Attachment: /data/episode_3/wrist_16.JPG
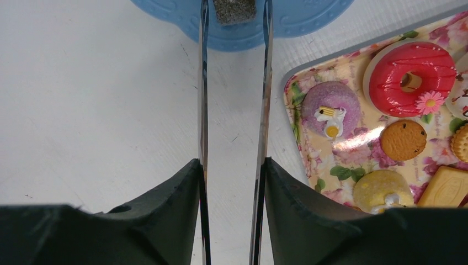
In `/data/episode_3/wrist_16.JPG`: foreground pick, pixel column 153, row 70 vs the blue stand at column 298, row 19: the blue stand at column 298, row 19
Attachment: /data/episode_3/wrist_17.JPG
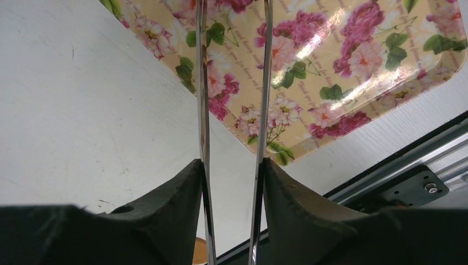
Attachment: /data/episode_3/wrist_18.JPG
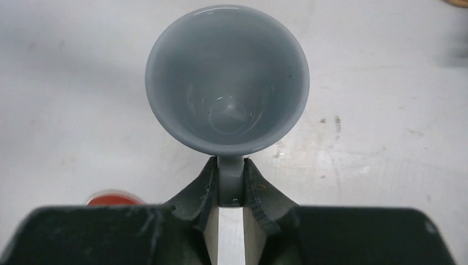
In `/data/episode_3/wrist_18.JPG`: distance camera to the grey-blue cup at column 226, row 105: 0.172 m
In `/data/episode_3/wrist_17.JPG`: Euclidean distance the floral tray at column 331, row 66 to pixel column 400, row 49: 0.061 m
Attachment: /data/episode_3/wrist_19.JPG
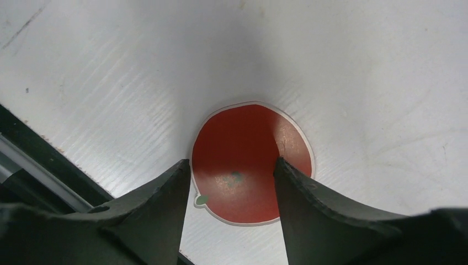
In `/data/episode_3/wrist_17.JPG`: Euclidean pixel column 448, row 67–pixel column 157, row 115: 0.289 m
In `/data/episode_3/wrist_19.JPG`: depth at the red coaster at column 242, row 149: 0.146 m
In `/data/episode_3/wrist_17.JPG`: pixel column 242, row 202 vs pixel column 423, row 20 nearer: pixel column 423, row 20
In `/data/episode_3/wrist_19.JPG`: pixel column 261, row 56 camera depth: 0.132 m
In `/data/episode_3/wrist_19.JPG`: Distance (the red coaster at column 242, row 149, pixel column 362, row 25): 0.095 m
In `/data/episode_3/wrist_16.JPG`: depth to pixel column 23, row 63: 0.278 m
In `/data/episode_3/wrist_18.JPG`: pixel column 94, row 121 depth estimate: 0.270 m
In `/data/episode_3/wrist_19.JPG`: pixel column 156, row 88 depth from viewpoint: 0.135 m
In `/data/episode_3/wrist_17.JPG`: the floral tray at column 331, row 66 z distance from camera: 0.224 m
